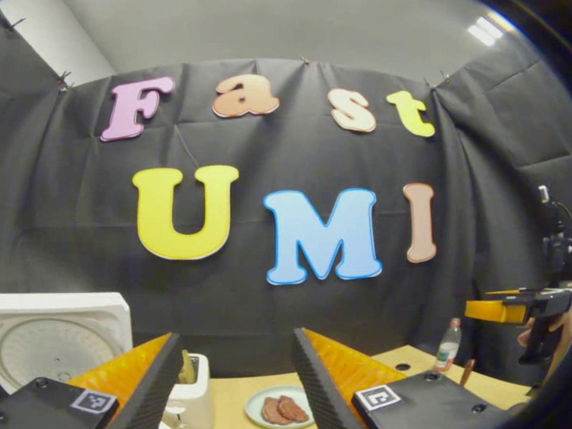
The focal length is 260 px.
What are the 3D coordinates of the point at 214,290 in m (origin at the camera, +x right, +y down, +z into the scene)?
(-0.212, 0.263, 0.708)

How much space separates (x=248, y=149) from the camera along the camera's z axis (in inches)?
32.44

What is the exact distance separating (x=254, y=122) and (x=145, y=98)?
1.544ft

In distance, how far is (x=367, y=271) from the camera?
2.565ft

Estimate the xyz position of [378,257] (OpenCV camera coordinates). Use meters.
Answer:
(0.323, 0.160, 0.808)

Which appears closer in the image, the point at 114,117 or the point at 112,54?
the point at 114,117

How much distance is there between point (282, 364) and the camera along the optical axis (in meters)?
0.708

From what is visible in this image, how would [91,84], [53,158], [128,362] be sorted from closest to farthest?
1. [128,362]
2. [53,158]
3. [91,84]

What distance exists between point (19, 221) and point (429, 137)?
1715mm

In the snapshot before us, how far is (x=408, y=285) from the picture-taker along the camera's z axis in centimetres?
81.3

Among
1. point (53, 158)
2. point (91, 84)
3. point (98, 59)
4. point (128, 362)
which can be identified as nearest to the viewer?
point (128, 362)

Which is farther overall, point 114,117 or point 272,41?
point 272,41

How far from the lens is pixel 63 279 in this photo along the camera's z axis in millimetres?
558

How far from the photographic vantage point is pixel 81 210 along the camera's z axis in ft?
2.074

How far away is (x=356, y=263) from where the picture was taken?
0.781 m

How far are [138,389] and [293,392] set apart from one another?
0.715 meters

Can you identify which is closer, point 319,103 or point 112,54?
point 319,103

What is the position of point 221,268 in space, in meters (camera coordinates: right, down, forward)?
(-0.195, 0.189, 0.727)

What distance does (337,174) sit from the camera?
0.847m

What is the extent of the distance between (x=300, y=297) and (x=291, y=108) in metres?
0.772

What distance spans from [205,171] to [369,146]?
2.021 ft

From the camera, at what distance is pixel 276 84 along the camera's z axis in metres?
0.921

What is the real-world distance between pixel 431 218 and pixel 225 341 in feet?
2.912
